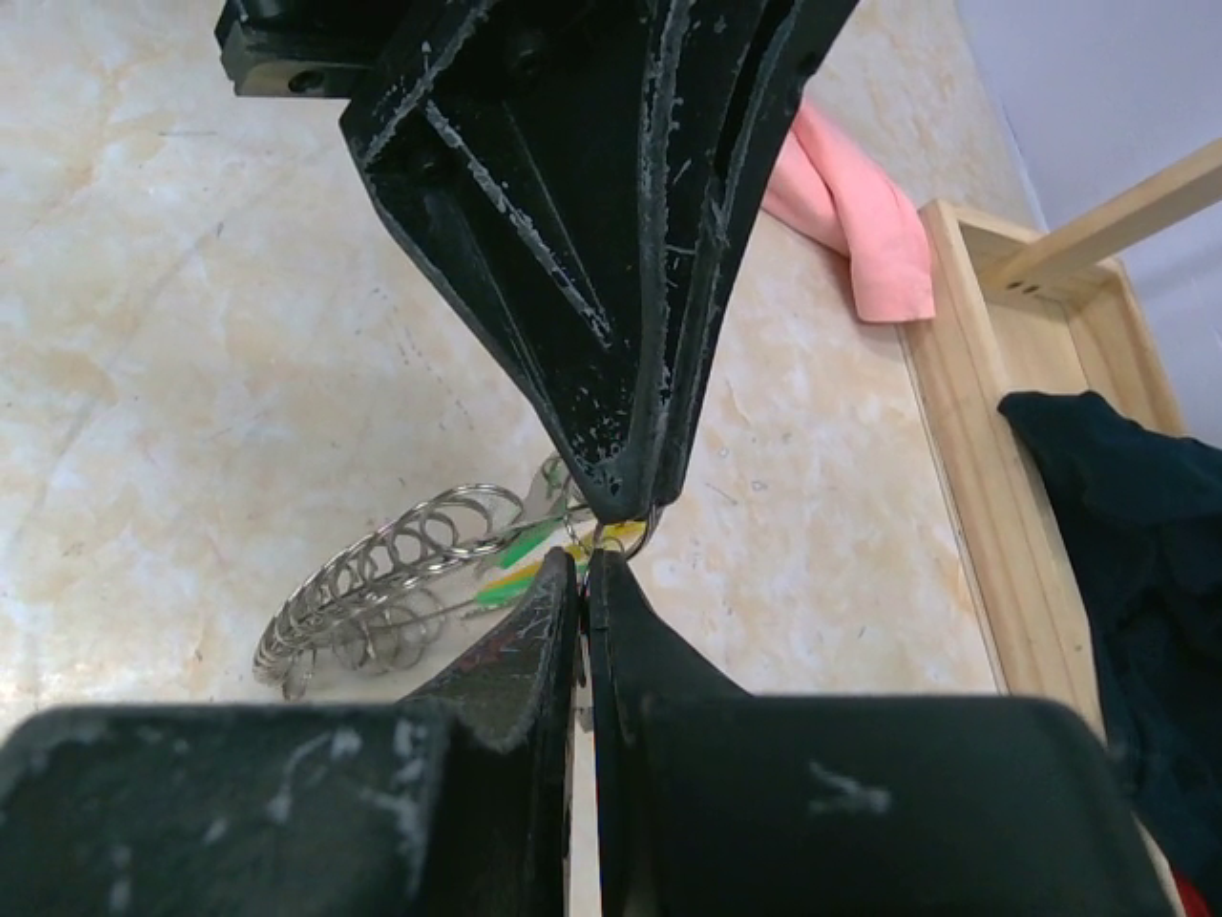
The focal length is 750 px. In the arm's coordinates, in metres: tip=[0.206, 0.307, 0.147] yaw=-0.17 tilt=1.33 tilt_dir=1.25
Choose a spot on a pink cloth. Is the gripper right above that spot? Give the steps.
Pink cloth: at (829, 191)
Spot straight below the gripper: (390, 658)
Offset right in the picture: about 0.220 m
Offset up in the picture: about 0.285 m
Picture right, in the arm's axes = (cos(yaw), sin(yaw)) = (cos(-0.17), sin(-0.17)) = (0.986, -0.169)
Picture up, in the arm's axes = (-sin(yaw), cos(yaw)) = (0.169, 0.986)
Move = offset right * picture right + offset up * picture up = 0.220 * (0.986, -0.169) + 0.285 * (0.169, 0.986) = (0.265, 0.244) m
Target = tip + move = (0.206, 0.307) + (0.265, 0.244) = (0.471, 0.551) m
Length of the move = sqrt(0.265^2 + 0.244^2) = 0.360 m
Lined up (within 0.02 m)? 0.360 >= 0.02, so no
